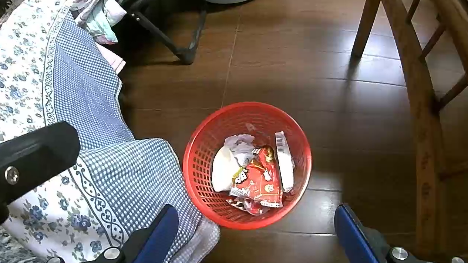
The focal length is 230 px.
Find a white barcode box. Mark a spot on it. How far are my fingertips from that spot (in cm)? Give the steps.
Where the fingertips would meet: pixel (259, 209), depth ≈ 12.9 cm
White barcode box: pixel (284, 159), depth ≈ 38.9 cm
Ahead = object depth - fingertip depth = 38.9 - 12.9 = 26.0 cm
Right of the fingertips ≈ 4.5 cm
Down from the fingertips ≈ -1.5 cm
Distance = sqrt(ahead^2 + right^2 + down^2) = sqrt(26.0^2 + 4.5^2 + (-1.5)^2) = 26.4 cm
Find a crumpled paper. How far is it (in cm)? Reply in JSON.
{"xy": [240, 144], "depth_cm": 43.6}
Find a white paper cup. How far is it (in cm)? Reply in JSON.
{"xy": [221, 170], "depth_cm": 44.1}
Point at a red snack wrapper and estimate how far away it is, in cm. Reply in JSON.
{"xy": [260, 181], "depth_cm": 38.2}
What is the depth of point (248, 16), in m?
0.699
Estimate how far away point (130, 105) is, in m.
0.666
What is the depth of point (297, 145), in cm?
37.2
